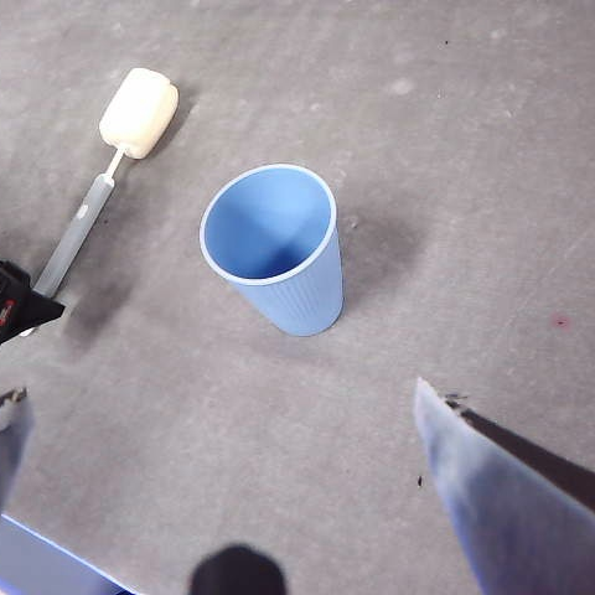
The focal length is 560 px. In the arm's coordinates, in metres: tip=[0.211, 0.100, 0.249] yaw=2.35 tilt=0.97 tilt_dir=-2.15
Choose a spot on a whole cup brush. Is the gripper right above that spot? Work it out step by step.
Whole cup brush: at (103, 186)
Going straight down, the gripper lands at: (343, 555)
Error right in the image ≈ -0.187 m
Error up in the image ≈ 0.318 m
Image right, in the arm's axes = (cos(yaw), sin(yaw)) = (cos(2.35), sin(2.35)) = (-0.703, 0.711)
Image up, in the arm's axes = (-sin(yaw), cos(yaw)) = (-0.711, -0.703)
Move = error right · image right + error up · image up = -0.187 · (-0.703, 0.711) + 0.318 · (-0.711, -0.703) = (-0.095, -0.357) m
Goal = tip + move = (0.211, 0.100) + (-0.095, -0.357) = (0.116, -0.257) m
Length of the move = √((-0.095)² + (-0.357)²) = 0.369 m
Lined up (within 0.02 m)? 0.369 ≥ 0.02, so no
